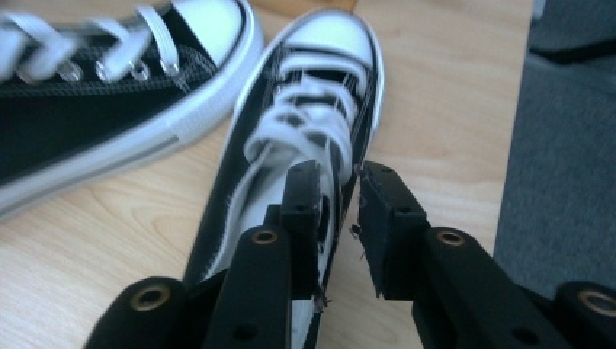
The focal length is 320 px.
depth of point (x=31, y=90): 15.0cm
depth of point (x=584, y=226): 89.3cm
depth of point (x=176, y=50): 18.3cm
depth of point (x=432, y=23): 27.9cm
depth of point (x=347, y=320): 17.7cm
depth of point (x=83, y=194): 19.3cm
